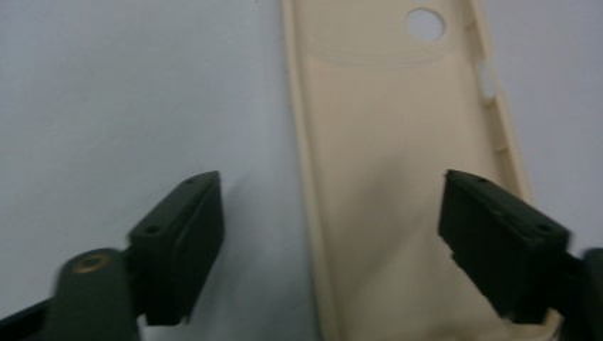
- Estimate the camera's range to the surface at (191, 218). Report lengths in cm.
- 7.5 centimetres
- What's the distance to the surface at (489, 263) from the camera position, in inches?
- 2.9 inches
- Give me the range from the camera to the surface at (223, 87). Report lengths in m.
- 0.128 metres
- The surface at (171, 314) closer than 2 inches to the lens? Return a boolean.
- false
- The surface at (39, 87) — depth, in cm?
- 12.2 centimetres
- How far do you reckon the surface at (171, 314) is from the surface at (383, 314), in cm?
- 6.6 centimetres
